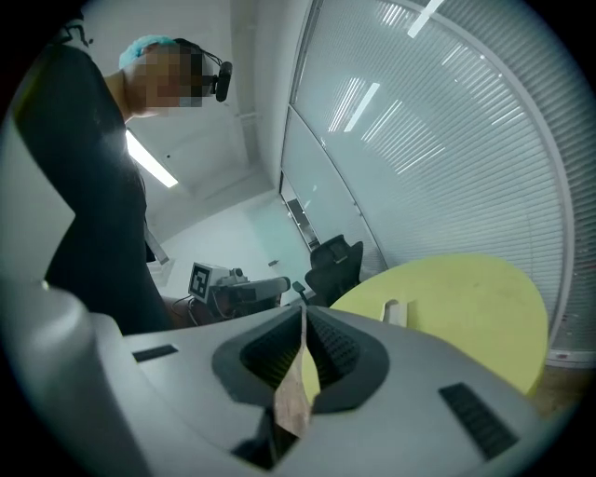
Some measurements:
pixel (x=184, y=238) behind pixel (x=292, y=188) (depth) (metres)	0.36
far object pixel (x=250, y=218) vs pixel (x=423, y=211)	pixel (x=250, y=218)
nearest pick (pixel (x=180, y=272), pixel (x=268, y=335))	pixel (x=268, y=335)
